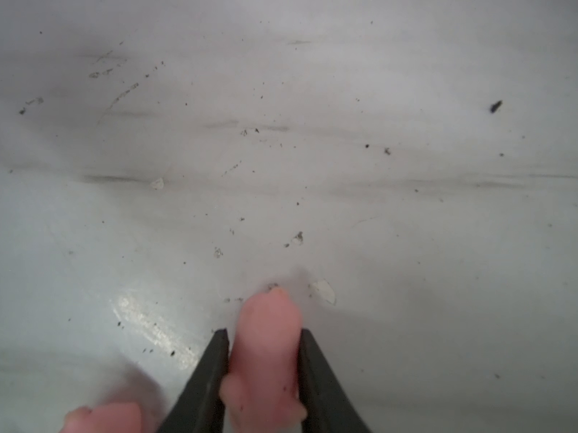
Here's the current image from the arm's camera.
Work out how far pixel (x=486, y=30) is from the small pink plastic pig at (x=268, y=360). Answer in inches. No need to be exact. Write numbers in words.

Eight inches.

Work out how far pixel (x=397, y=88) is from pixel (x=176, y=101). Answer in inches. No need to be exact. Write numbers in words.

Five inches.

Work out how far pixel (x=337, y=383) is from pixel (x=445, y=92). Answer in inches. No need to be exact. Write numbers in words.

Six inches.

